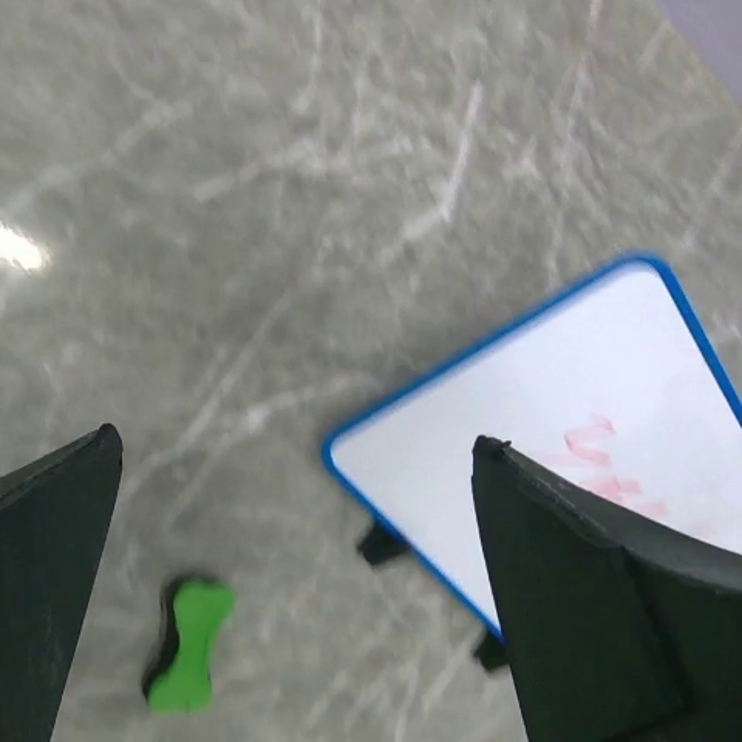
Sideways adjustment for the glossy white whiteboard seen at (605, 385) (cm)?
16.0 to the right
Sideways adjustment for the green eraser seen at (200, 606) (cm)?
6.1 to the left
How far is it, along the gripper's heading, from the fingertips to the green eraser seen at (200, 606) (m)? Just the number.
0.032
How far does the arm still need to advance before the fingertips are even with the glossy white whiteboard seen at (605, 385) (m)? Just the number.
0.125
